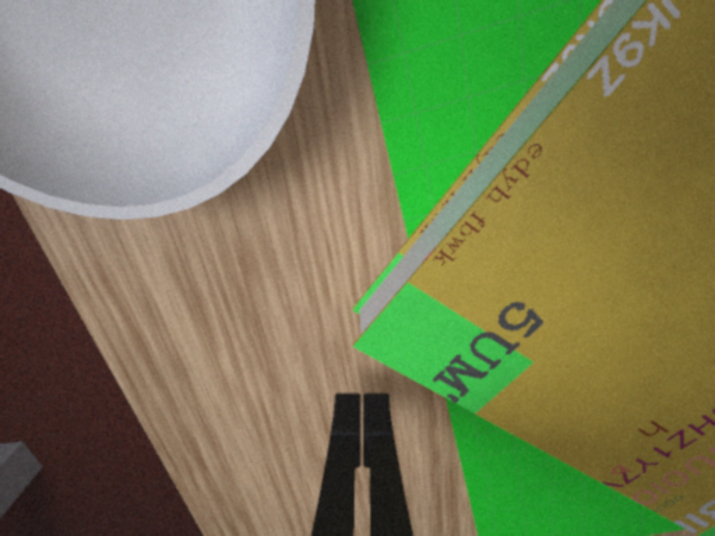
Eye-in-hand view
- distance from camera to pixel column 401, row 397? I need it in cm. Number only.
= 13.7
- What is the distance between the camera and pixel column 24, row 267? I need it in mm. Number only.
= 1115
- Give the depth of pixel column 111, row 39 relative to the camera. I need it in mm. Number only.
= 82
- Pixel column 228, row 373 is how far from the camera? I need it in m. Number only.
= 0.130
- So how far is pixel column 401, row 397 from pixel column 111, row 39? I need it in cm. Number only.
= 13.6
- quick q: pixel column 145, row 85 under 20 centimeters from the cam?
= Yes
